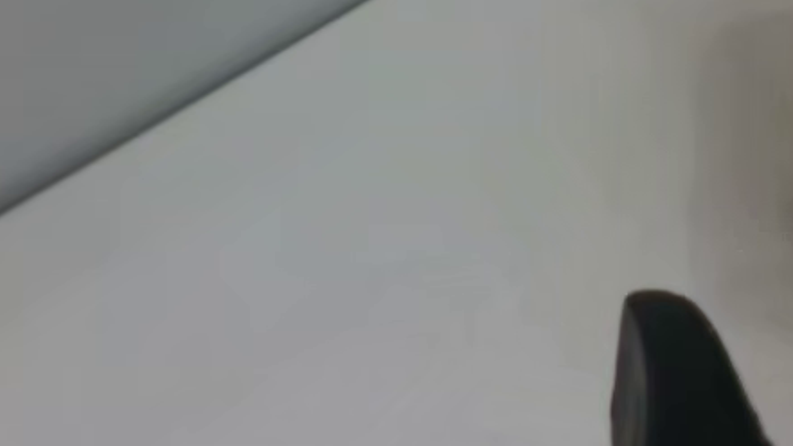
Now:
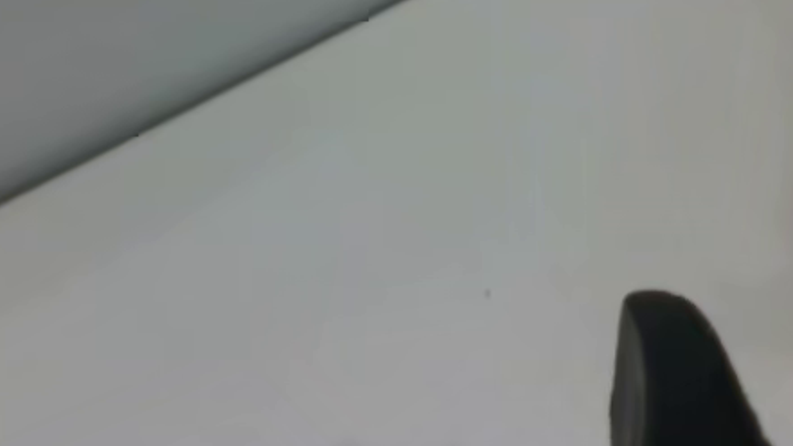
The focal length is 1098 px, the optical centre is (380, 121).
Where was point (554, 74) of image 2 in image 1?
[432, 104]
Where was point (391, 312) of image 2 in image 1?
[301, 315]
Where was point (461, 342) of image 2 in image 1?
[362, 335]
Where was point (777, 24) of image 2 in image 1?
[617, 48]
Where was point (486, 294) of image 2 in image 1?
[381, 293]
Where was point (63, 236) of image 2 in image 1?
[16, 274]
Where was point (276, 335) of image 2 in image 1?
[203, 343]
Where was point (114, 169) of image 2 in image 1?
[57, 214]
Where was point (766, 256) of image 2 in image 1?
[614, 242]
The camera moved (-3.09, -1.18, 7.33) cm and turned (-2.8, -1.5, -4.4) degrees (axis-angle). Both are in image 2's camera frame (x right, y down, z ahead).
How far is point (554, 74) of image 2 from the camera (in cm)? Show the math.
Match in image 1: (432, 104)
Lens distortion: small
With the camera's turn undone = (432, 104) rotated by (2.8, 1.5, 4.4) degrees = (464, 55)
Disparity in x = 464 − 554 = -90 px
Pixels from centre = 464 − 380 = 84 px
Depth = (focal length × move right − pixels from centre × move ahead) ÷ disparity = (1098 × (-3.09) − 84 × 7.33) ÷ (-90) = (-3392.82 − 615.72) ÷ (-90) = -4008.54 ÷ (-90) = 44.5 cm
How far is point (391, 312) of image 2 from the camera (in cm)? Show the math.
Match in image 1: (301, 315)
Lens distortion: small
With the camera's turn undone = (301, 315) rotated by (2.8, 1.5, 4.4) degrees = (318, 254)
Disparity in x = 318 − 391 = -73 px
Pixels from centre = 318 − 380 = -62 px
Depth = (focal length × move right − pixels from centre × move ahead) ÷ disparity = (1098 × (-3.09) − (-62) × 7.33) ÷ (-73) = (-3392.82 − (-454.46)) ÷ (-73) = -2938.36 ÷ (-73) = 40.3 cm
